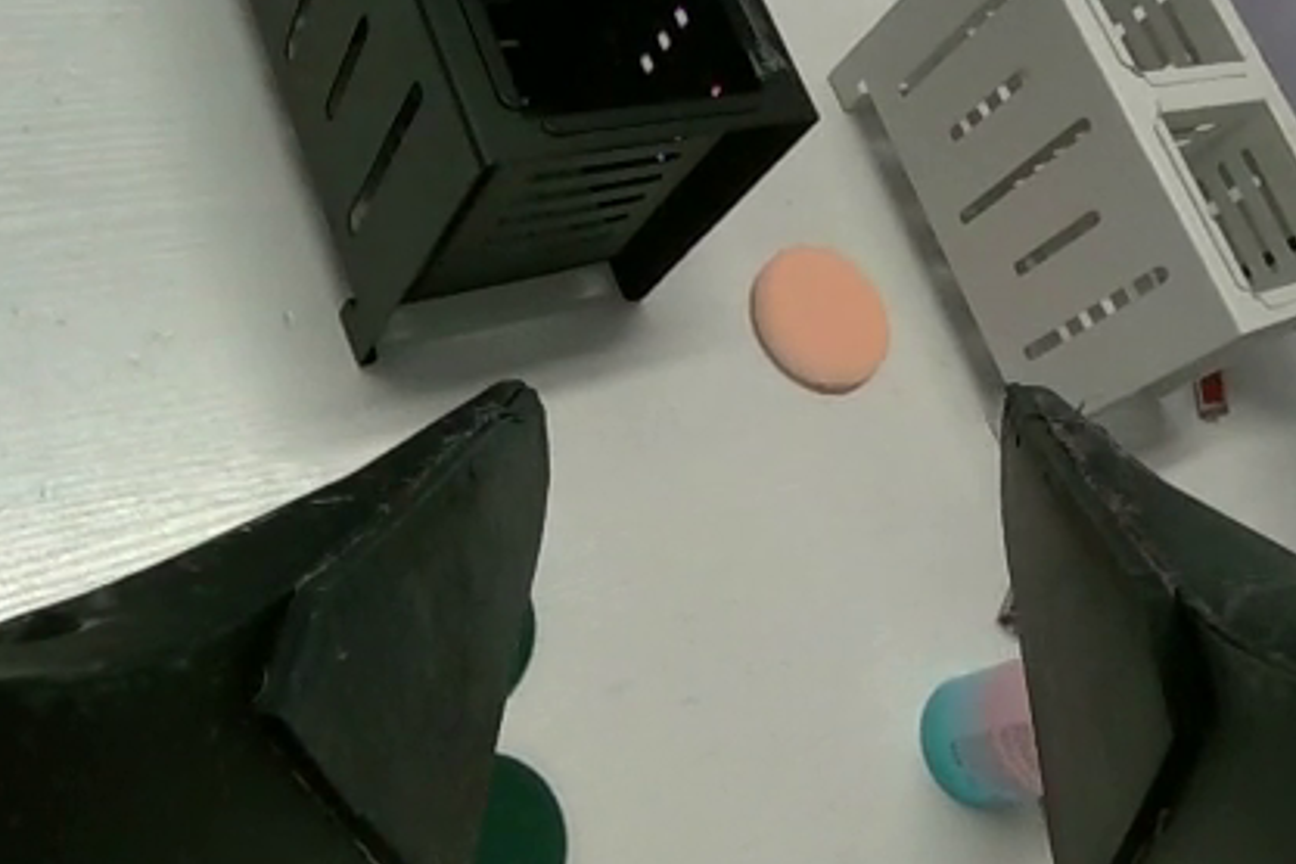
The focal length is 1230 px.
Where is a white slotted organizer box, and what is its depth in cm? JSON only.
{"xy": [1135, 212], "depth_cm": 44.0}
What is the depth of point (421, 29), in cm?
30.2
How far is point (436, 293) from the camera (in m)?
0.401
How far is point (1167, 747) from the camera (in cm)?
7.6
